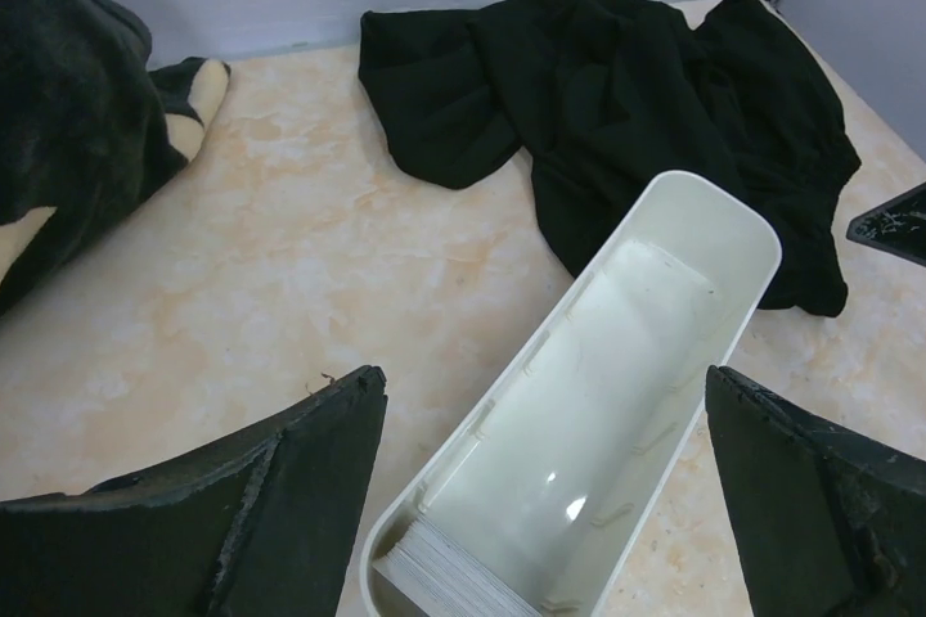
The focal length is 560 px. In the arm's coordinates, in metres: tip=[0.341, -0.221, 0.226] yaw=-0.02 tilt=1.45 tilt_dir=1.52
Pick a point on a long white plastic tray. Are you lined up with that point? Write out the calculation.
Long white plastic tray: pixel (535, 487)
Spot straight below the gripper: (469, 533)
Offset right in the picture ≈ 0.038 m
Offset up in the picture ≈ 0.028 m
Picture right, in the arm's axes = (cos(yaw), sin(yaw)) = (cos(-0.02), sin(-0.02)) = (1.000, -0.020)
Picture up, in the arm's axes = (-sin(yaw), cos(yaw)) = (0.020, 1.000)
Move = offset right * picture right + offset up * picture up = 0.038 * (1.000, -0.020) + 0.028 * (0.020, 1.000) = (0.039, 0.027) m
Goal = tip + move = (0.341, -0.221) + (0.039, 0.027) = (0.380, -0.194) m
Length of the move = sqrt(0.039^2 + 0.027^2) = 0.047 m
Lined up (within 0.02 m)? 0.047 >= 0.02, so no
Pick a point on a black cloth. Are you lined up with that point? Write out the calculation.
Black cloth: pixel (584, 80)
Spot straight below the gripper: (469, 533)
Offset right in the picture ≈ 0.060 m
Offset up in the picture ≈ 0.330 m
Picture right, in the arm's axes = (cos(yaw), sin(yaw)) = (cos(-0.02), sin(-0.02)) = (1.000, -0.020)
Picture up, in the arm's axes = (-sin(yaw), cos(yaw)) = (0.020, 1.000)
Move = offset right * picture right + offset up * picture up = 0.060 * (1.000, -0.020) + 0.330 * (0.020, 1.000) = (0.067, 0.329) m
Goal = tip + move = (0.341, -0.221) + (0.067, 0.329) = (0.408, 0.108) m
Length of the move = sqrt(0.067^2 + 0.329^2) = 0.336 m
Lined up (within 0.02 m)? 0.336 >= 0.02, so no
